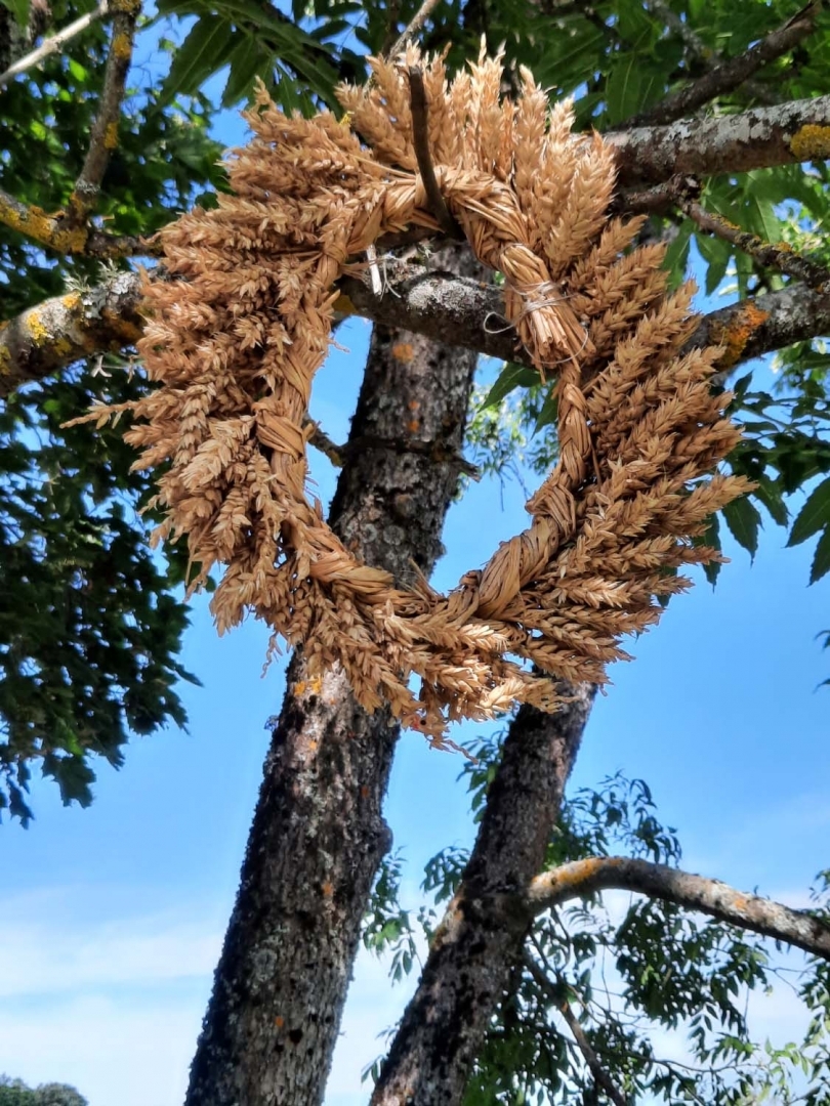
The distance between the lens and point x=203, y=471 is 788 millimetres.
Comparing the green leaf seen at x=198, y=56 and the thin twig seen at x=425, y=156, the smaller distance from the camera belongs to the thin twig.
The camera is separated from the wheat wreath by 856 millimetres.
